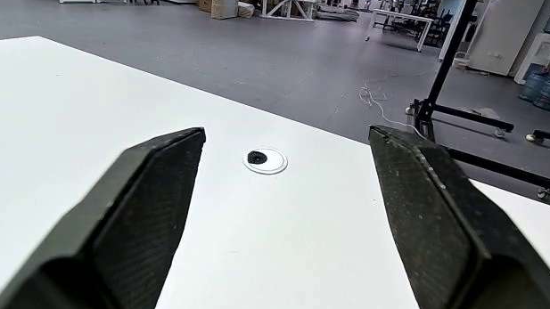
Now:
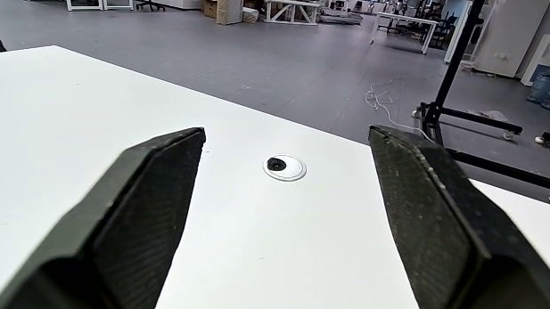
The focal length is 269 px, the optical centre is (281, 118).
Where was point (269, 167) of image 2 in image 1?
[249, 161]
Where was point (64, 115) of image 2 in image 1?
[41, 106]
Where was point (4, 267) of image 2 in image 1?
out of view
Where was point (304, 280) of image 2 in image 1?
[277, 274]
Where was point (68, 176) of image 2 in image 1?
[39, 168]
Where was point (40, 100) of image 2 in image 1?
[18, 90]
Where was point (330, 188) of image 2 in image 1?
[311, 182]
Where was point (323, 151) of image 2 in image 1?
[307, 145]
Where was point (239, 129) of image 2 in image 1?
[222, 122]
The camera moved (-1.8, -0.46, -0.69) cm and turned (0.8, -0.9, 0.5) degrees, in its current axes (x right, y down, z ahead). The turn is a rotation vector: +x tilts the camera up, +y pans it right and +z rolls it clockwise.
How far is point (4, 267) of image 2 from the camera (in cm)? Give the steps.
Same point in image 1: out of view, so can't triangulate
Estimated depth ~ 20.0 cm
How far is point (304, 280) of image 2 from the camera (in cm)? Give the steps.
Same point in image 1: (277, 274)
Lens distortion: small
Without the rotation = (277, 274) rotated by (-0.8, 0.9, -0.5) degrees = (283, 279)
Disparity in x = 283 - 304 = -21 px
Pixels from centre = 283 - 281 = 2 px
Depth = (focal length * move right - pixels from centre * move ahead) / disparity = (269 * (-1.8) - 2 * (-0.69)) / (-21) = (-484.2 - (-1.38)) / (-21) = -482.82 / (-21) = 23.0 cm
